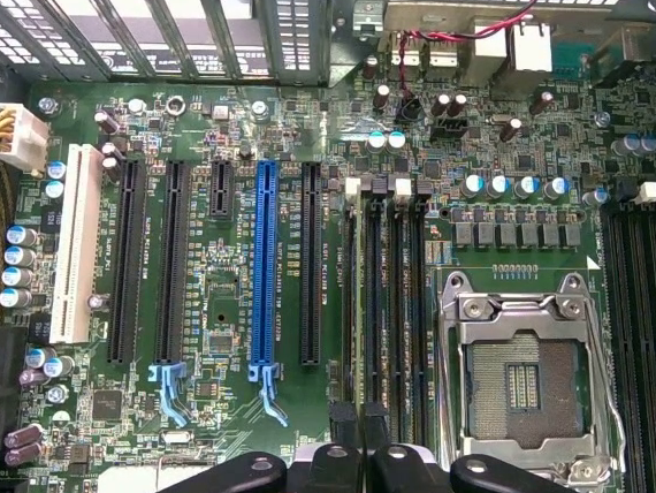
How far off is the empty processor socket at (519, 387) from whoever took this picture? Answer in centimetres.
20.1

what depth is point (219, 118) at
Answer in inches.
8.7

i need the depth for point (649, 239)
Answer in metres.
0.213

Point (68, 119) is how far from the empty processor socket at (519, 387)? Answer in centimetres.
24.6

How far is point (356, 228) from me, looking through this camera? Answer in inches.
8.2

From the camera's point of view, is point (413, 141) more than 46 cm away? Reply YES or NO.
NO

